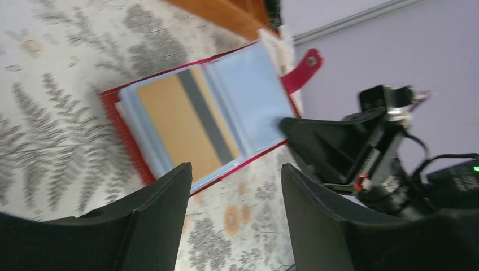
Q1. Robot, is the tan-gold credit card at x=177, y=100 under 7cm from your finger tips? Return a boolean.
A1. False

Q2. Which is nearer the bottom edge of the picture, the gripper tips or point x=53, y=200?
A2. Point x=53, y=200

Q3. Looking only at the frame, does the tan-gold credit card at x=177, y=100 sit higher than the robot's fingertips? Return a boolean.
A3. True

